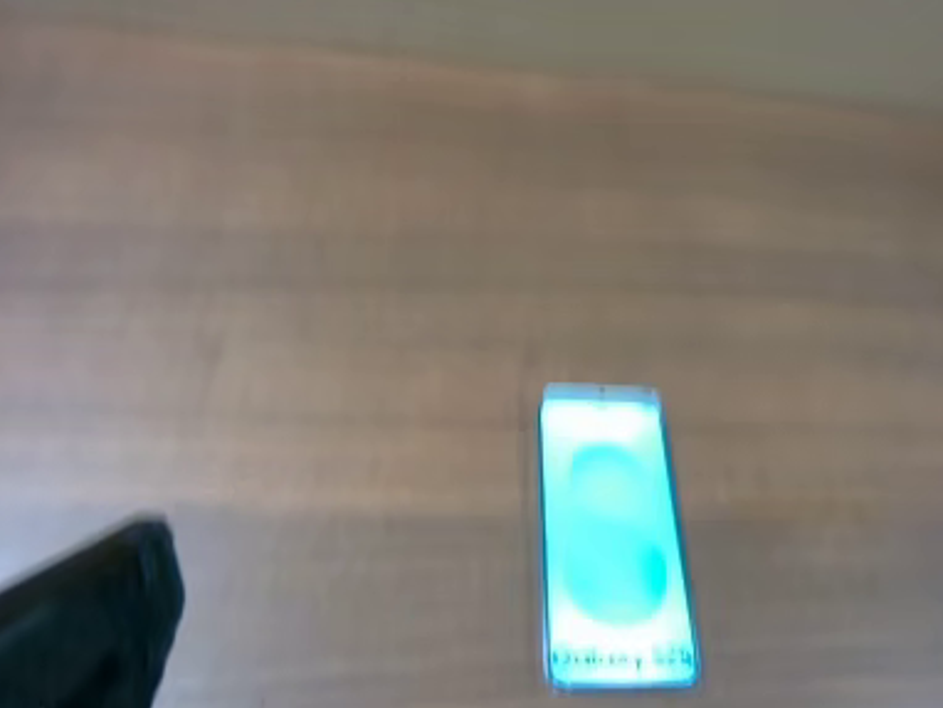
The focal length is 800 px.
the move, not forward, that aims the claw at the phone at (618, 605)? Answer in a sentence.
Answer:
That's 2.0 cm to the right and 23.0 cm down.
Determine if the end effector, advanced 40 cm along its pointing direction, would still be short of the phone at (618, 605). Yes or no?
Answer:
No
